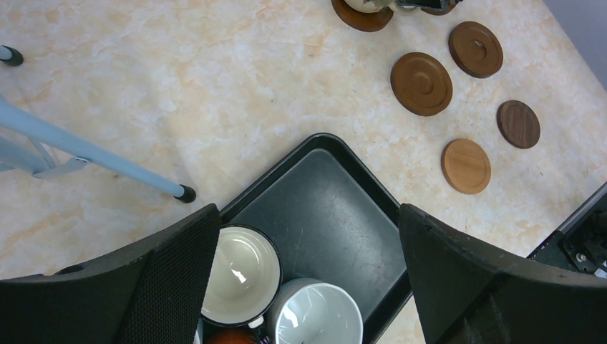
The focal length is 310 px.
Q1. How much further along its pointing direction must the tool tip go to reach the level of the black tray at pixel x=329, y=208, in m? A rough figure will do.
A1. 0.15 m

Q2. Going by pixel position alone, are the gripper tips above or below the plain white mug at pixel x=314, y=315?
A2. above

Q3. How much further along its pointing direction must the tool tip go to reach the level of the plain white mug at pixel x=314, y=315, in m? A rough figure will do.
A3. 0.03 m

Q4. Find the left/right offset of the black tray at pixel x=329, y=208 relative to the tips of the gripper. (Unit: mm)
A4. right: 28 mm

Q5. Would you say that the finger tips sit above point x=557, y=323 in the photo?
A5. yes

